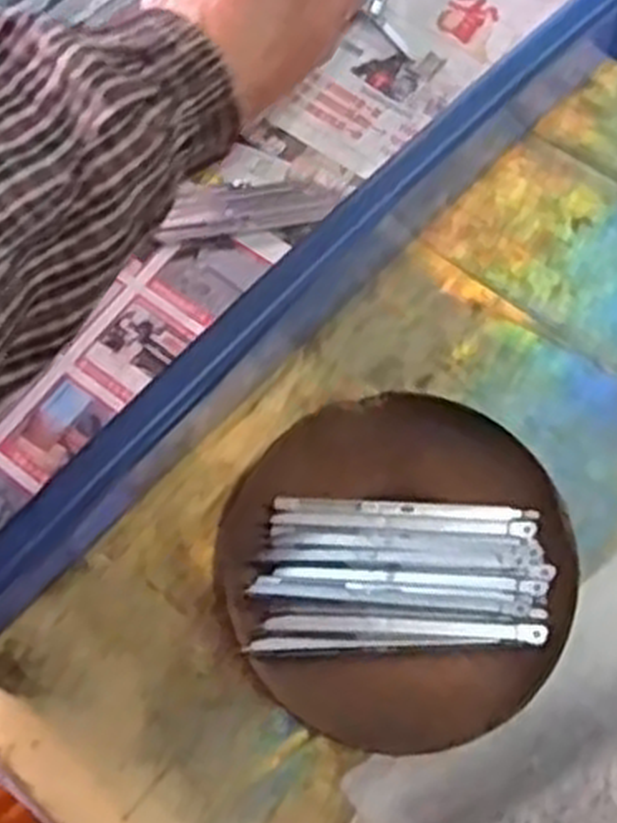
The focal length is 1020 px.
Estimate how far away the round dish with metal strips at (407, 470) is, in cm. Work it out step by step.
Edges: (214, 573), (580, 573)
Real size ≈ 12.5 cm
Size in the image = 580 − 214 = 366 px
Distance from the camera = focal length × real size ÷ size in the image = 1020 × 12.5 ÷ 366 = 34.8 cm
